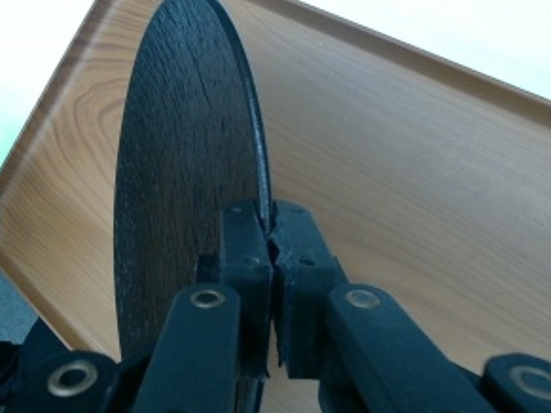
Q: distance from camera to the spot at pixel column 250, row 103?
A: Approximately 4.5 in
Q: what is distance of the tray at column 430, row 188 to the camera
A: Approximately 8.6 in
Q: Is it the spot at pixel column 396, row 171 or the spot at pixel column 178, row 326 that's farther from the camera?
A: The spot at pixel column 396, row 171
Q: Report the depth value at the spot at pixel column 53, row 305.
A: Approximately 11.2 in
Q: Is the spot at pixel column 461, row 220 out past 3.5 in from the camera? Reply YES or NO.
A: YES
